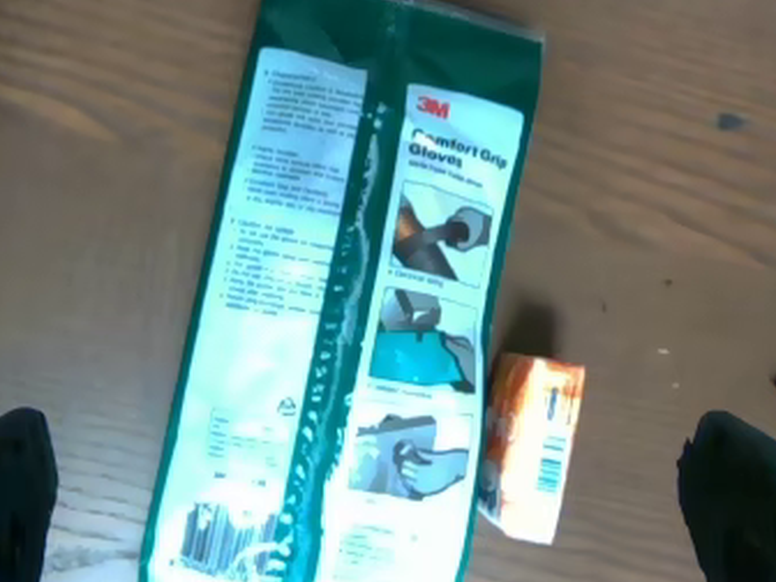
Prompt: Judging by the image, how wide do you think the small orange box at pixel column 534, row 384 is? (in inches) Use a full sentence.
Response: The width of the small orange box at pixel column 534, row 384 is 1.4 in.

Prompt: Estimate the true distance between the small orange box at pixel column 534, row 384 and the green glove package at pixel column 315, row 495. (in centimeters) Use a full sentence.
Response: A string stretched from the small orange box at pixel column 534, row 384 to the green glove package at pixel column 315, row 495 would measure 10.4 cm.

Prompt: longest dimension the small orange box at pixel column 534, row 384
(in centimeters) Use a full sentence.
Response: The physical length of the small orange box at pixel column 534, row 384 comes to roughly 7.6 cm.

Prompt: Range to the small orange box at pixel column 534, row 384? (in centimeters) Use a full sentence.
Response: From the lens, the small orange box at pixel column 534, row 384 is about 32.3 cm away.

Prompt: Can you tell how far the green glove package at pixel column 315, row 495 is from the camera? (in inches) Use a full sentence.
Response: The green glove package at pixel column 315, row 495 is at a depth of 12.2 in.

